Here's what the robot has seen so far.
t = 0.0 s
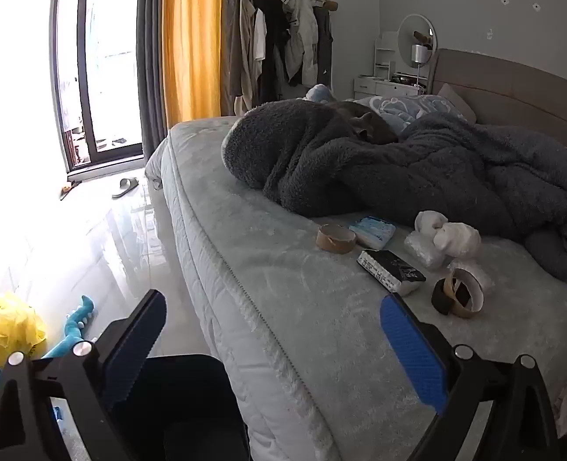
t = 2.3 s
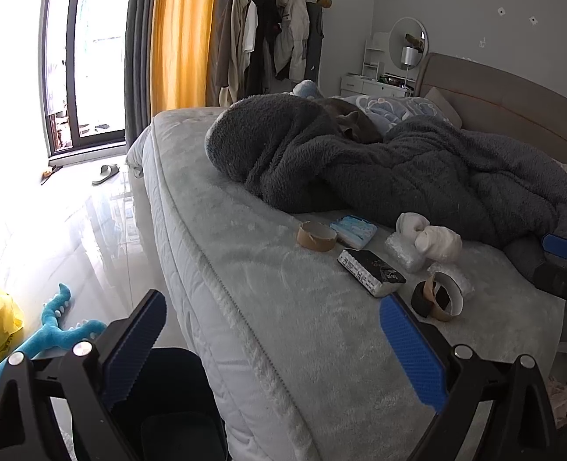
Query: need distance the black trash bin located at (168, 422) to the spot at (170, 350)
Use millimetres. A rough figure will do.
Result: About 268 millimeters.
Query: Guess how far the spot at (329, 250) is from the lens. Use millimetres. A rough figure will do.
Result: About 349 millimeters.
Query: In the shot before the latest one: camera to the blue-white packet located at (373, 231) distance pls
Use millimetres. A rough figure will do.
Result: About 376 millimeters.
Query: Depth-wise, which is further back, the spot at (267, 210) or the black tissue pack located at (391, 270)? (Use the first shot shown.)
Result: The spot at (267, 210).
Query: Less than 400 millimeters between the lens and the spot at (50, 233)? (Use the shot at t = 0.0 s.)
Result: No.
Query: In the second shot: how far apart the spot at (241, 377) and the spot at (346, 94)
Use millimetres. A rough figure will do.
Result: About 2631 millimeters.
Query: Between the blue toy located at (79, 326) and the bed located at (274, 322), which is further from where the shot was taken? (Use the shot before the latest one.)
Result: The blue toy.
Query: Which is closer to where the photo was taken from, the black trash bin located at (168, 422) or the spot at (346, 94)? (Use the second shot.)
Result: The black trash bin located at (168, 422).
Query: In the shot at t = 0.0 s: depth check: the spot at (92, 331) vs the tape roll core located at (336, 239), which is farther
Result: The spot at (92, 331).
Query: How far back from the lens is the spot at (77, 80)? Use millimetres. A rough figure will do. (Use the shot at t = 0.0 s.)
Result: About 1423 millimeters.
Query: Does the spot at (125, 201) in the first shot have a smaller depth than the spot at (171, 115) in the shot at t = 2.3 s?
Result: No.
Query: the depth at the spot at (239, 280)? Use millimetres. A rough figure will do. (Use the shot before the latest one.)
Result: About 315 millimeters.
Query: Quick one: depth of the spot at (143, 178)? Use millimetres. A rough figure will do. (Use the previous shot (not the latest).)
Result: About 1683 millimeters.
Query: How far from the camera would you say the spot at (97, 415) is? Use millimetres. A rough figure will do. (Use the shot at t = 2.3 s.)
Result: About 40 millimeters.
